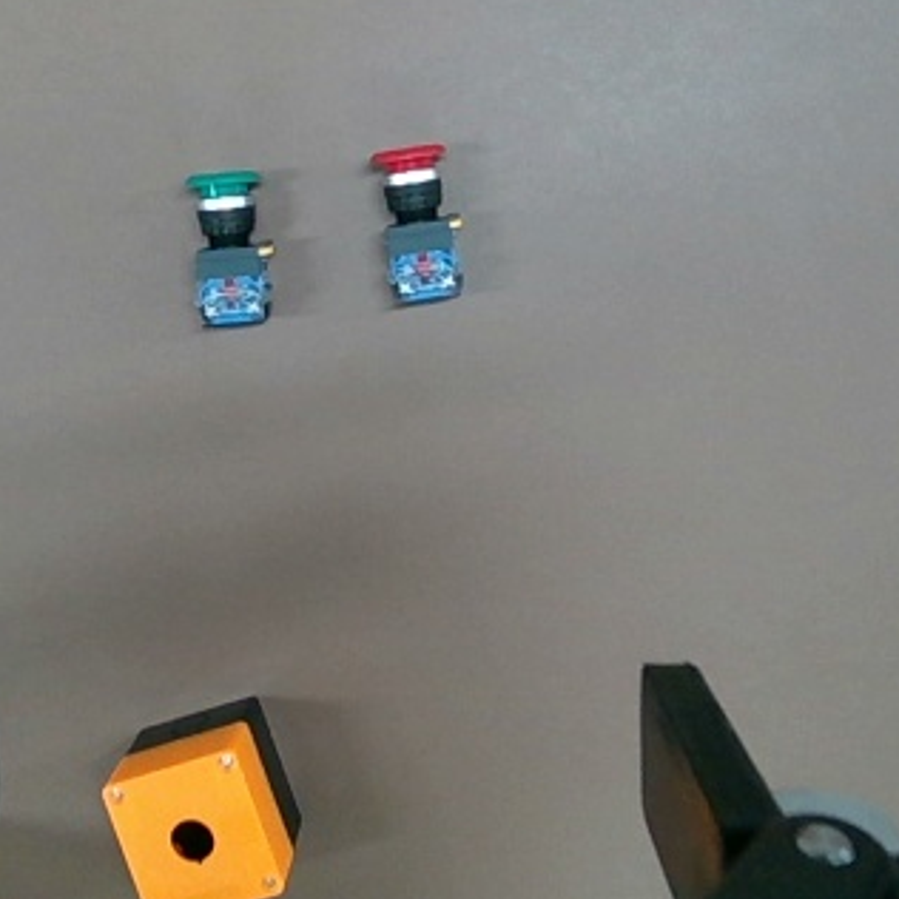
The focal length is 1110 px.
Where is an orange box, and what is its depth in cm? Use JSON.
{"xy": [203, 815], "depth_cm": 54.3}
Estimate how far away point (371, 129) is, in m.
0.58
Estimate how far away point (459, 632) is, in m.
0.59
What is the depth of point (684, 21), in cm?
56.0
